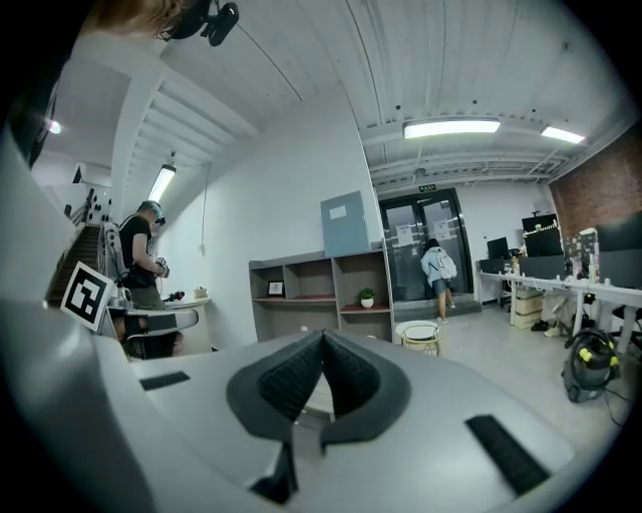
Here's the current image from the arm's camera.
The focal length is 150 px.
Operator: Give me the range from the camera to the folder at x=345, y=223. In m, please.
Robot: The depth is 0.775 m.
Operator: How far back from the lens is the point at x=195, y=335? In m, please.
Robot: Maybe 1.097 m.
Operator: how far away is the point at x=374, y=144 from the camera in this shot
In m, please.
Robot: About 1.903 m from the camera.
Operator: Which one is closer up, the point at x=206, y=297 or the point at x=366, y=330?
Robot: It looks like the point at x=366, y=330 is nearer.
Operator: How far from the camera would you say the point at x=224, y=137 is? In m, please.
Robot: I'd say 1.443 m.
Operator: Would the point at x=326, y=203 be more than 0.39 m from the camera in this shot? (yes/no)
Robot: yes
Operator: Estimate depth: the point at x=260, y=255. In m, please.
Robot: It's roughly 1.179 m from the lens.
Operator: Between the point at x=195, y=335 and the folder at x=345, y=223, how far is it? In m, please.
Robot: roughly 1.662 m
